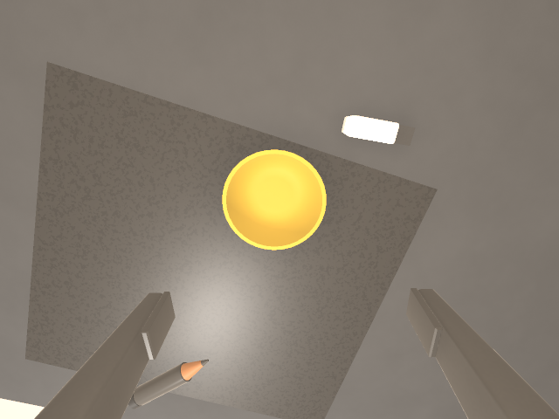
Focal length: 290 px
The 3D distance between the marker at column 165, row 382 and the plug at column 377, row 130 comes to 30 centimeters.
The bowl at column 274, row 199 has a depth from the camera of 24 centimeters.
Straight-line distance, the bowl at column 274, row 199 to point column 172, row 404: 26 centimeters.
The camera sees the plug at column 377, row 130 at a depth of 22 centimeters.
